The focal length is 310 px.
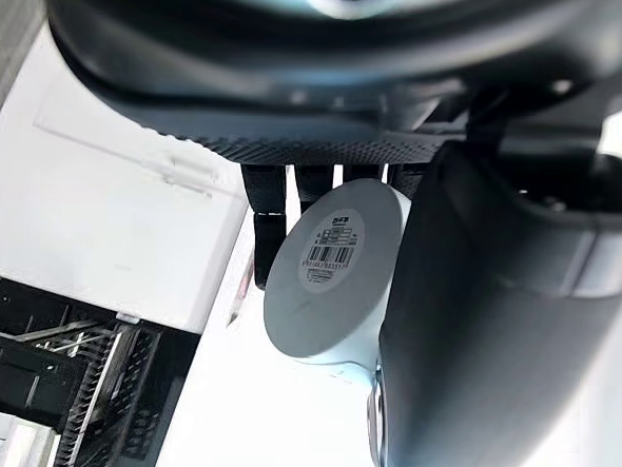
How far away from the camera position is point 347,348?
0.280 feet

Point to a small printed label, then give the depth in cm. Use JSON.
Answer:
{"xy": [334, 249], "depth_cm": 10.8}

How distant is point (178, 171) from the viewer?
88.3 cm

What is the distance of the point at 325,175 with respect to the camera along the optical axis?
0.135 m

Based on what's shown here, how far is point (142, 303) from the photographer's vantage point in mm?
850

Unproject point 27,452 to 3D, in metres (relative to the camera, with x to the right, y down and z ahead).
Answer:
(-0.459, 0.355, 0.500)

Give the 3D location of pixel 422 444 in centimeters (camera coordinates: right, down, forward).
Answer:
(2.3, 4.3, 6.1)

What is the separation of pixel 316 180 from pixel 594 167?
0.102 m

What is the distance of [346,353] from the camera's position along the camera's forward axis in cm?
8.6

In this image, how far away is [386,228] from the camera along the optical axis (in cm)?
9.6

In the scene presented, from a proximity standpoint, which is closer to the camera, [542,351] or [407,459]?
[542,351]

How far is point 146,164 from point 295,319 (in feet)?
2.974

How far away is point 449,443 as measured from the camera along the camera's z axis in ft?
0.186

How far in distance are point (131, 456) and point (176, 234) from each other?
0.586m

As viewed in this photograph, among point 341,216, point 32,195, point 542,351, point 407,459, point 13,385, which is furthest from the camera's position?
point 32,195

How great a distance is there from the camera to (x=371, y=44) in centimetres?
4.4

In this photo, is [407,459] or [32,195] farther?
[32,195]

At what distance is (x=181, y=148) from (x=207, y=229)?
9.06 inches
